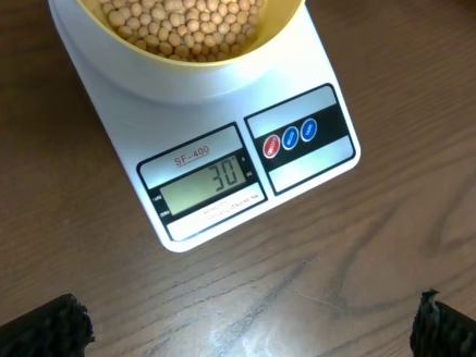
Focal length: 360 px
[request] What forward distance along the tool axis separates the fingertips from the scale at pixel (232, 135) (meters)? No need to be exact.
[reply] Estimated 0.15 m.
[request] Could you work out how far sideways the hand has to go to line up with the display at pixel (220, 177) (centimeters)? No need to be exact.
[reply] 2 cm to the left, roughly.
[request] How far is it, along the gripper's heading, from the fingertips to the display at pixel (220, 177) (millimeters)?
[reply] 137 mm ahead.
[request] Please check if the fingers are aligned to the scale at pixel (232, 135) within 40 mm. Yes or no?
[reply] Yes
